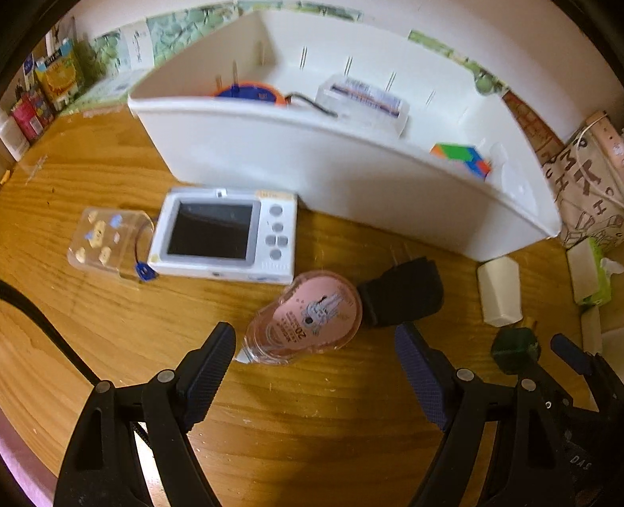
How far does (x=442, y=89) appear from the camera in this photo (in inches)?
9.32

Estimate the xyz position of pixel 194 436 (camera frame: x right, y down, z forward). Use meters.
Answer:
(-0.074, 0.113, 0.107)

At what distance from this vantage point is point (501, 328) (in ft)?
0.54

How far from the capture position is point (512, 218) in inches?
4.47

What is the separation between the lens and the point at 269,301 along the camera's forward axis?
0.487 feet

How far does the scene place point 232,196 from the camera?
0.14m

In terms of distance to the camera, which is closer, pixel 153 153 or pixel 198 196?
pixel 198 196

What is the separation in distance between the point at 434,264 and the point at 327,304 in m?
0.08

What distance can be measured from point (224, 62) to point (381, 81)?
198 mm

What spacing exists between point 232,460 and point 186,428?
92mm

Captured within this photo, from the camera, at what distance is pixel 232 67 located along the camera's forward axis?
0.20 metres

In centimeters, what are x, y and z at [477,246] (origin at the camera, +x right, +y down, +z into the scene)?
(12.9, -0.7, 15.9)

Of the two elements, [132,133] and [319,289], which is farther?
[132,133]

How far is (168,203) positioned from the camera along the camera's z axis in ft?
0.45

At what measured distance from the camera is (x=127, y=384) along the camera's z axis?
11.0cm

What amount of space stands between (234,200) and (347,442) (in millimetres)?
170

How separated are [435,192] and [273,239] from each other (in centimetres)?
9.5

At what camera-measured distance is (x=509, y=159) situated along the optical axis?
0.13m

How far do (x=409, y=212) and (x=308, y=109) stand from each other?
15.9 cm

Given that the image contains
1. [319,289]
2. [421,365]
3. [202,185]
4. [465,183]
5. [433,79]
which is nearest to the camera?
[421,365]

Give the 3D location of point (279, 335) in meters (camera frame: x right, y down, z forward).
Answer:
(-0.018, 0.044, 0.125)

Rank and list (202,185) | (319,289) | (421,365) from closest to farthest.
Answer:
1. (421,365)
2. (319,289)
3. (202,185)

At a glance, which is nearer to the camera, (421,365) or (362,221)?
(421,365)
